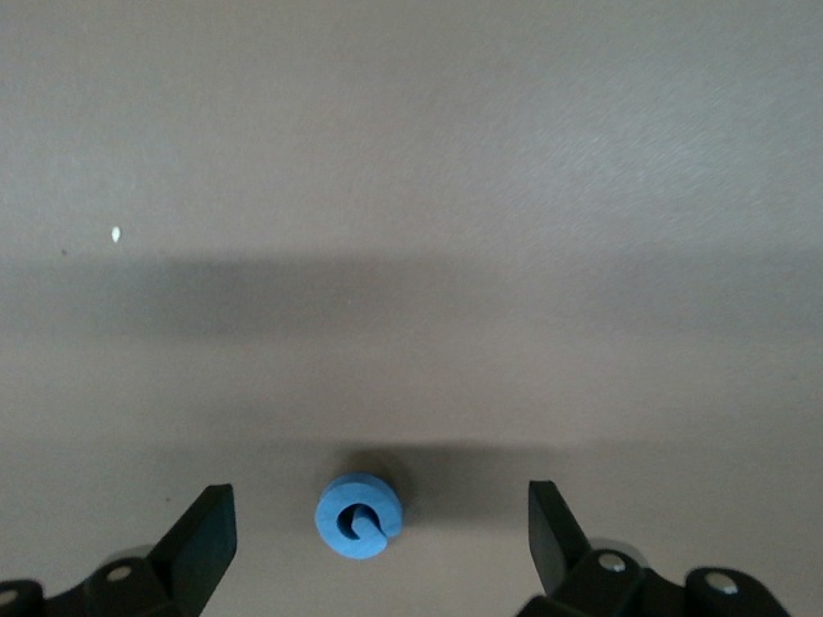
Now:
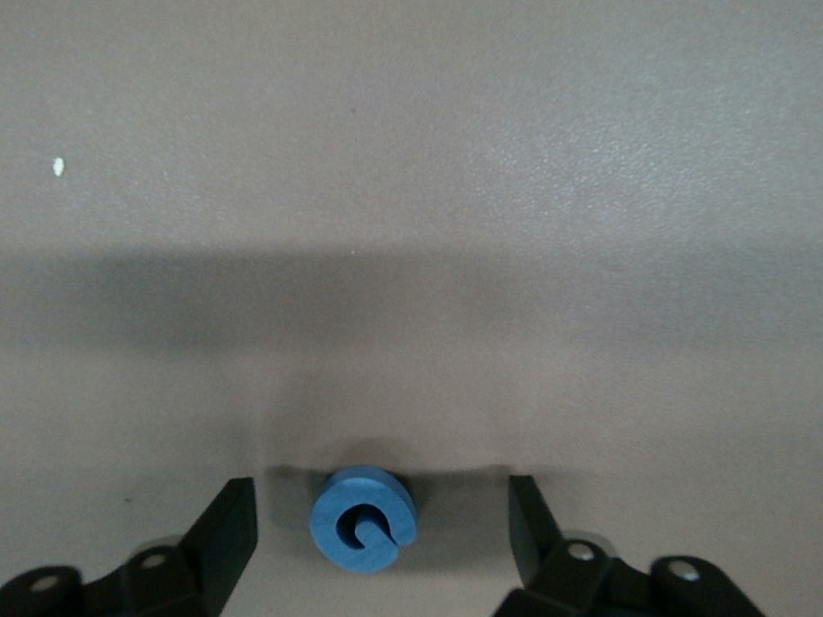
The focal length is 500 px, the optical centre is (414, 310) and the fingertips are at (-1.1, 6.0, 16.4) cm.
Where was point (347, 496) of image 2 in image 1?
[345, 497]
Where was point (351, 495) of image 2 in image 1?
[348, 496]
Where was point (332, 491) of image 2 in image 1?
[333, 492]
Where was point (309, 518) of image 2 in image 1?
[314, 511]
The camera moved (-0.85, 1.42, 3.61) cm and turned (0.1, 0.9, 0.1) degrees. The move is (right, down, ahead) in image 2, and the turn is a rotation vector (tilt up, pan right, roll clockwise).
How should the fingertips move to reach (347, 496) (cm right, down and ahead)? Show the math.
Same point in image 1: (345, 497)
Lens distortion: small
Without the rotation = (345, 497) rotated by (-0.1, -0.9, -0.1) degrees = (337, 499)
Parallax in x = 337 - 347 = -10 px
Pixels from centre = 337 - 414 = -77 px
Depth = (focal length × move right - pixels from centre × move ahead) / parallax = (500 × (-0.85) - (-77) × 3.61) / (-10) = (-425 - (-277.97)) / (-10) = -147.03 / (-10) = 14.7 cm
Right of the camera = (x - centre x) × depth / focal length = (347 - 414) × 14.7 / 500 = -2.0 cm
Down from the camera = (y - centre y) × depth / focal length = (496 - 310) × 14.7 / 500 = 5.5 cm
Offset = (right, down, depth) - fingertips = (-2.0, 5.5, 14.7) - (-1.1, 6.0, 16.4) = (-0.9, -0.5, -1.7) cm
Between the fingers? yes
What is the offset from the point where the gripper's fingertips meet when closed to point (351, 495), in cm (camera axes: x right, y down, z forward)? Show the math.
Same point in image 1: (348, 496)
Lens distortion: small
Without the rotation = (348, 496) rotated by (-0.1, -0.9, -0.1) degrees = (340, 498)
Parallax in x = 340 - 351 = -11 px
Pixels from centre = 340 - 414 = -74 px
Depth = (focal length × move right - pixels from centre × move ahead) / parallax = (500 × (-0.85) - (-74) × 3.61) / (-11) = (-425 - (-267.14)) / (-11) = -157.86 / (-11) = 14.4 cm
Right of the camera = (x - centre x) × depth / focal length = (351 - 414) × 14.4 / 500 = -1.8 cm
Down from the camera = (y - centre y) × depth / focal length = (495 - 310) × 14.4 / 500 = 5.3 cm
Offset = (right, down, depth) - fingertips = (-1.8, 5.3, 14.4) - (-1.1, 6.0, 16.4) = (-0.7, -0.7, -2.0) cm
Between the fingers? yes
